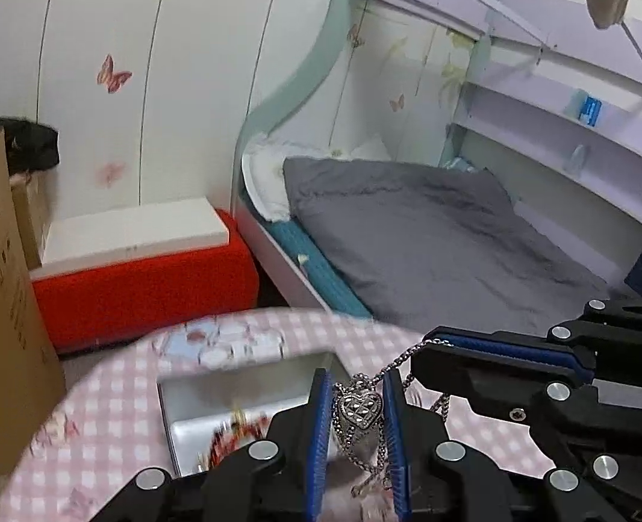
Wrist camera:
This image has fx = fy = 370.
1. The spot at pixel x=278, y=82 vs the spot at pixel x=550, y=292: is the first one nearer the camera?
no
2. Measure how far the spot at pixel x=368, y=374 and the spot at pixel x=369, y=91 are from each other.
1.43 meters
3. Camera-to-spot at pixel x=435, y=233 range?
1.16 meters
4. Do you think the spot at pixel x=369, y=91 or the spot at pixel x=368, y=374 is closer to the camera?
the spot at pixel x=368, y=374
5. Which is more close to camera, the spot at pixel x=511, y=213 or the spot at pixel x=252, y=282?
the spot at pixel x=252, y=282
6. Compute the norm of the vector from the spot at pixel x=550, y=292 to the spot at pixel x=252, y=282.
0.98 meters
